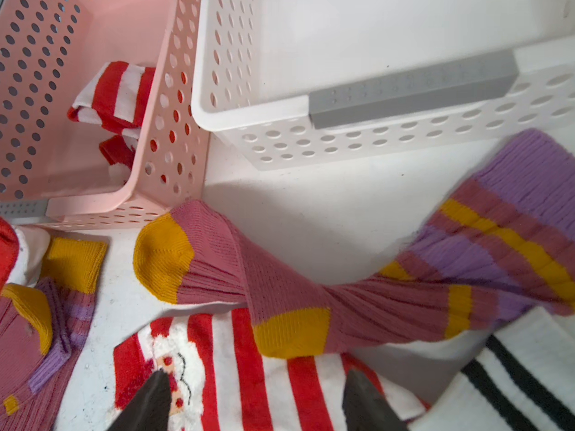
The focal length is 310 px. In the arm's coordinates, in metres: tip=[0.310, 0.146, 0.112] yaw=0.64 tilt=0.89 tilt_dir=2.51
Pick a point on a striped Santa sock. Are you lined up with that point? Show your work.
Striped Santa sock: pixel (241, 393)
Where the gripper would land if it went straight down: (308, 366)
Offset right in the picture: about -0.039 m
Offset up in the picture: about -0.014 m
Picture right, in the arm's axes = (cos(yaw), sin(yaw)) = (cos(0.64), sin(0.64)) = (0.802, 0.597)
Picture up, in the arm's axes = (-sin(yaw), cos(yaw)) = (-0.597, 0.802)
Move = offset right * picture right + offset up * picture up = -0.039 * (0.802, 0.597) + (-0.014) * (-0.597, 0.802) = (-0.023, -0.035) m
Goal = tip + move = (0.310, 0.146) + (-0.023, -0.035) = (0.287, 0.111) m
Length of the move = sqrt((-0.023)^2 + (-0.035)^2) = 0.042 m
Lined up (within 0.02 m)? 0.042 >= 0.02, so no
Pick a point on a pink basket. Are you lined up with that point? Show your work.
Pink basket: pixel (92, 7)
Where the gripper would land if it went straight down: (308, 366)
Offset right in the picture: about -0.245 m
Offset up in the picture: about 0.367 m
Picture right, in the arm's axes = (cos(yaw), sin(yaw)) = (cos(0.64), sin(0.64)) = (0.802, 0.597)
Picture up, in the arm's axes = (-sin(yaw), cos(yaw)) = (-0.597, 0.802)
Move = offset right * picture right + offset up * picture up = -0.245 * (0.802, 0.597) + 0.367 * (-0.597, 0.802) = (-0.416, 0.148) m
Goal = tip + move = (0.310, 0.146) + (-0.416, 0.148) = (-0.106, 0.294) m
Length of the move = sqrt((-0.416)^2 + 0.148^2) = 0.442 m
Lined up (within 0.02 m)? 0.442 >= 0.02, so no
